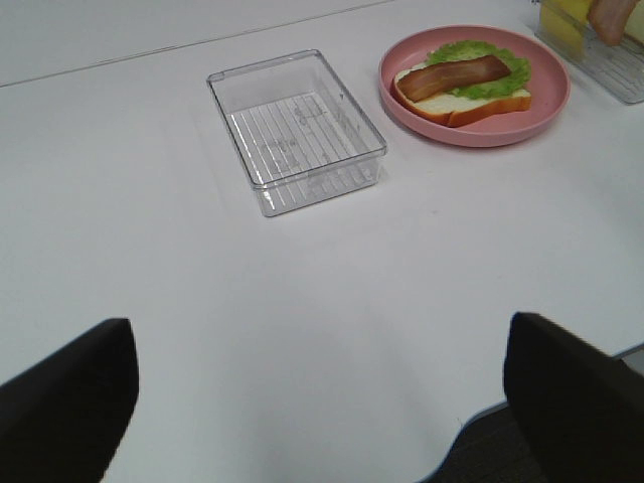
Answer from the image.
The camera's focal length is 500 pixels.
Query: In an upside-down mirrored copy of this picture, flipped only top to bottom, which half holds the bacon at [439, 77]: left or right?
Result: right
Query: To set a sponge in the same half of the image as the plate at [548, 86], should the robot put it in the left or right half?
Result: right
